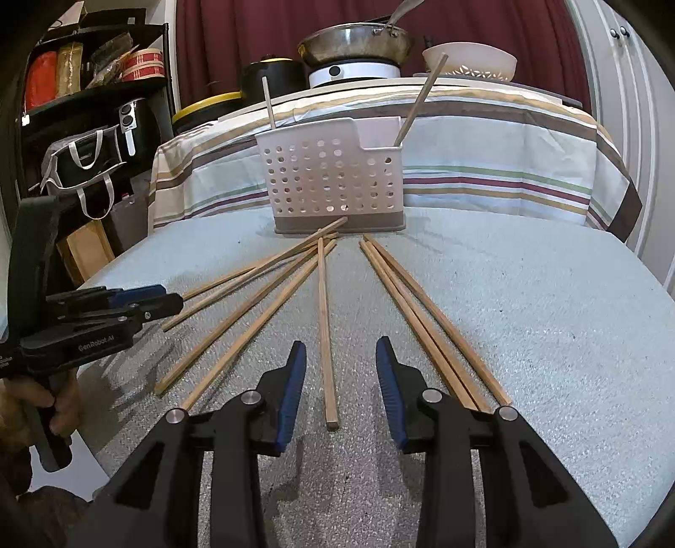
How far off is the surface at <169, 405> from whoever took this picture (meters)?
It's 0.134 m away.
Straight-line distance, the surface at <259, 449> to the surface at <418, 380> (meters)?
Close to 0.058 m.
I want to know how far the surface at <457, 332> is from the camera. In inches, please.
That's 6.1 in.
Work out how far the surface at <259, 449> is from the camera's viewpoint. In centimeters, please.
Estimated at 6.1 cm.
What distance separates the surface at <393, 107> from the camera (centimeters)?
About 38.2 cm.
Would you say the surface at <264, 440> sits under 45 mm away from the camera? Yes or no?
no
